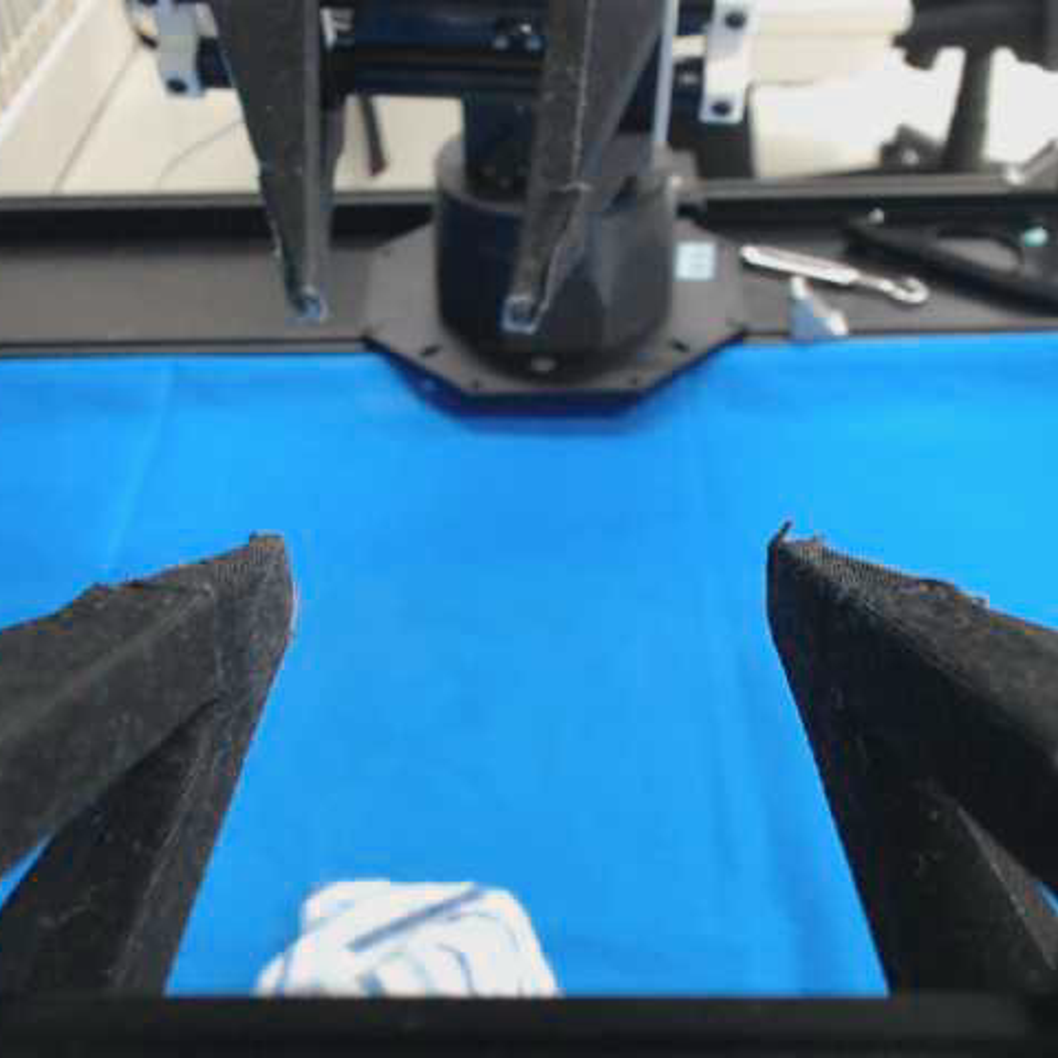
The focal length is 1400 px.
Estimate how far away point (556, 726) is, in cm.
53.4
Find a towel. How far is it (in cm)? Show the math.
Pixel: (411, 966)
Endpoints: (292, 938), (541, 938)
Apparent span = 541 − 292 = 249 px
Actual span ≈ 7.5 cm
Distance from the camera = focal length × actual span ÷ apparent span = 1400 × 7.5 ÷ 249 = 42.2 cm
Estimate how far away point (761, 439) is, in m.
0.676
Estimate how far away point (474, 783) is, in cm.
51.4
